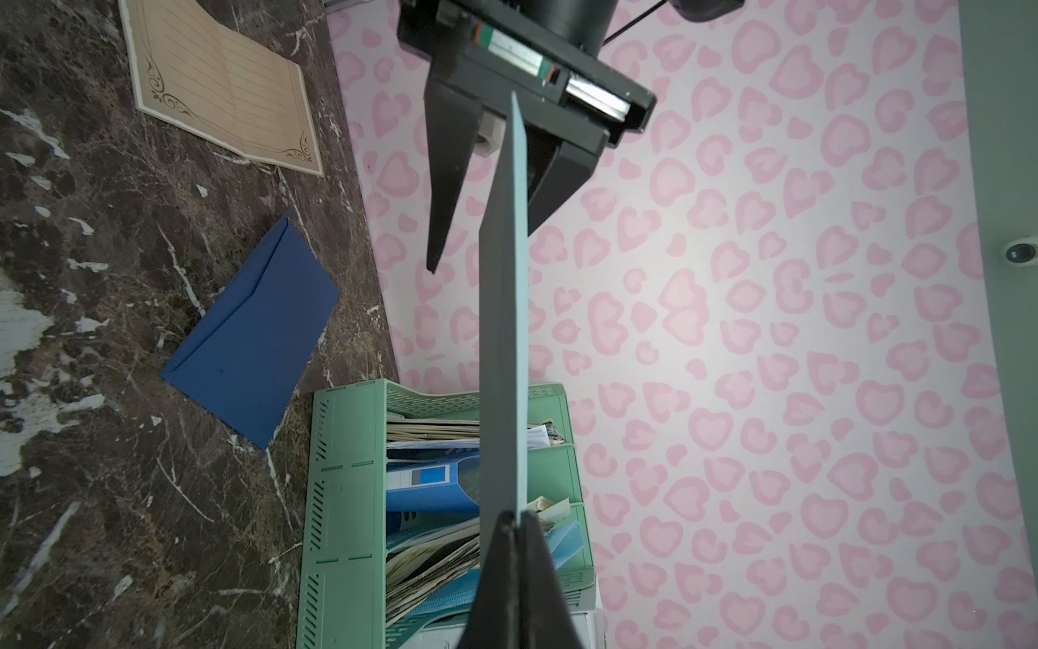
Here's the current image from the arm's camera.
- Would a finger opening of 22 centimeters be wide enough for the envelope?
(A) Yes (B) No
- A
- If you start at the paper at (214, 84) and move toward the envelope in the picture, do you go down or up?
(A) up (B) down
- B
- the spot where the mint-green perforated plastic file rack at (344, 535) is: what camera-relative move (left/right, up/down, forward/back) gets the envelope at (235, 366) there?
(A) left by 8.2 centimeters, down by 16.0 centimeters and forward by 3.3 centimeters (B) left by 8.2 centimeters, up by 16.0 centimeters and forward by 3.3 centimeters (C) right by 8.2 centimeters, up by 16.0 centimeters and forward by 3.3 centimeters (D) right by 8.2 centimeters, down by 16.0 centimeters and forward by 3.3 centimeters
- D
